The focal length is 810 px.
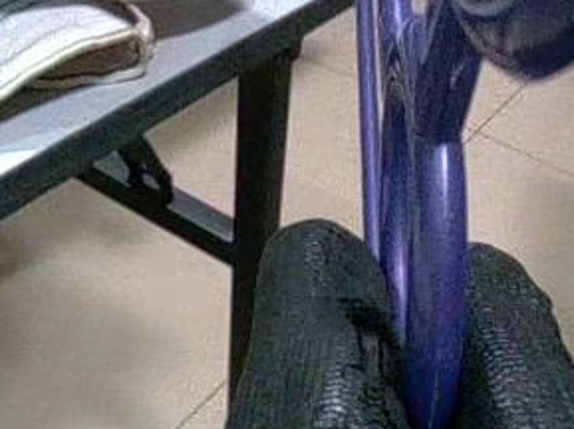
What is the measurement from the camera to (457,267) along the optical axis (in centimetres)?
6.7

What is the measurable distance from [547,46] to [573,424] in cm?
2.9

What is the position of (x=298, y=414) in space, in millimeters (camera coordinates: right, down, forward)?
(1, 15, 59)

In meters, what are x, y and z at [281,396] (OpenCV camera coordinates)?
(0.000, 0.014, 0.061)

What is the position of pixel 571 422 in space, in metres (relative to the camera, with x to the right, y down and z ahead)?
(0.022, 0.016, 0.061)

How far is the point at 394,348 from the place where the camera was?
7.0cm

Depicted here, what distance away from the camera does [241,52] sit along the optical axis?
1.090 ft

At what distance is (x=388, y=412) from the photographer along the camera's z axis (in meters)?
0.062

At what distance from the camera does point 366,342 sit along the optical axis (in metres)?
0.066

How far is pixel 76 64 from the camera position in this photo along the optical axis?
0.283 m

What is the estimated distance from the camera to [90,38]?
268 mm

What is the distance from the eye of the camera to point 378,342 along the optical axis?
6.8 cm

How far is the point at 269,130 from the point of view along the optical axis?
0.513m
